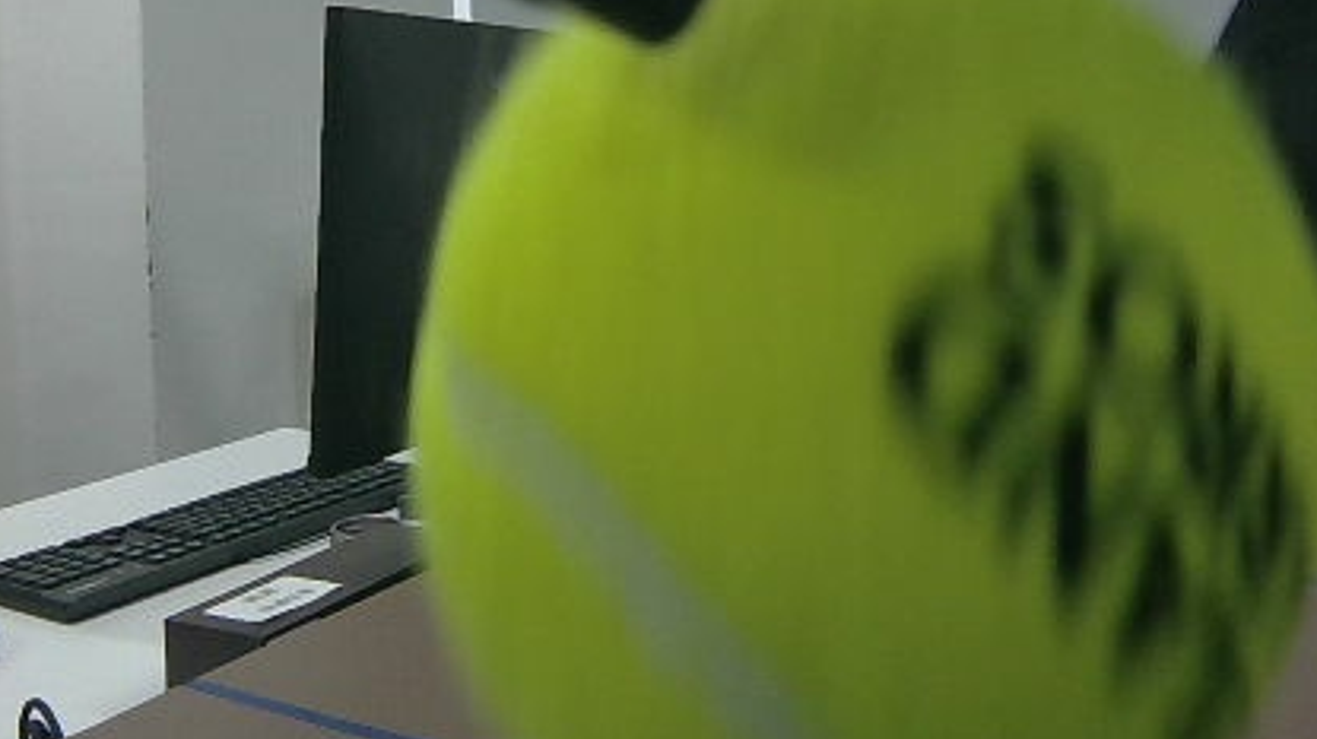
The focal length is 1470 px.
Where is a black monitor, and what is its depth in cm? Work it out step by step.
Position in the image: (410, 84)
Opposite edges: (377, 458), (428, 17)
Size in the image = sqrt((428 - 377)**2 + (458 - 17)**2) = 444 px
Physical size ~ 32.0 cm
Depth = focal length * physical size / size in the image = 1470 * 32.0 / 444 = 105.9 cm
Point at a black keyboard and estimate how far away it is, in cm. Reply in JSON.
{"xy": [71, 578], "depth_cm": 115.2}
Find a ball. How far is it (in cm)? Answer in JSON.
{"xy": [874, 356], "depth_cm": 9.2}
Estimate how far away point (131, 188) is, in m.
2.275
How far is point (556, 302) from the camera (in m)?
0.095
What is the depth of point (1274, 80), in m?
0.142
